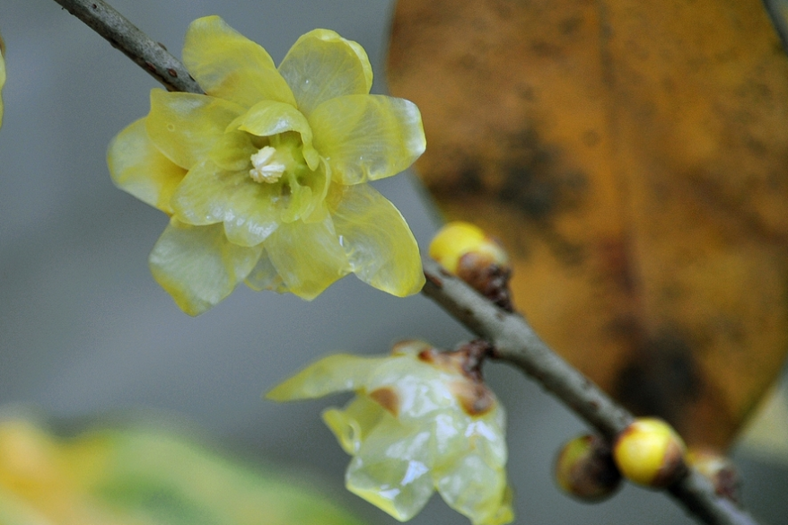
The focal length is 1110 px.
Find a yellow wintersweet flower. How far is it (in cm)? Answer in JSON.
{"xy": [272, 170], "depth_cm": 7.7}
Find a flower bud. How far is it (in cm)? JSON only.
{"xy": [474, 260], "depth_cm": 9.1}
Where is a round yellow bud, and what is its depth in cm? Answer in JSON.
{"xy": [464, 246], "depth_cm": 9.2}
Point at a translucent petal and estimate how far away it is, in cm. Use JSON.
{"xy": [327, 378], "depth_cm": 8.6}
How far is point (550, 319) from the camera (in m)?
0.109
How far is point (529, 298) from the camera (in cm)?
10.8
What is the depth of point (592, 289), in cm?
10.7
